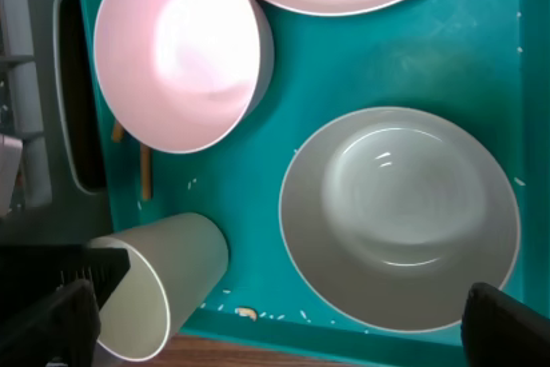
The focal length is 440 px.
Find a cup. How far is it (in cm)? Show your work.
Location: (176, 247)
Opposite edges: (156, 221), (166, 341)
Size in pixels = √((166 − 156)² + (341 − 221)²) = 120 px
Physical size ≈ 7.5 cm
Distance = focal length × physical size / size in pixels = 440 × 7.5 / 120 = 27.5 cm
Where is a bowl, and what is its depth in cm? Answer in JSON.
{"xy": [182, 28], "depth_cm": 29.3}
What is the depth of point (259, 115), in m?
0.29
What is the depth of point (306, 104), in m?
0.28
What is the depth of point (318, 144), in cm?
23.7
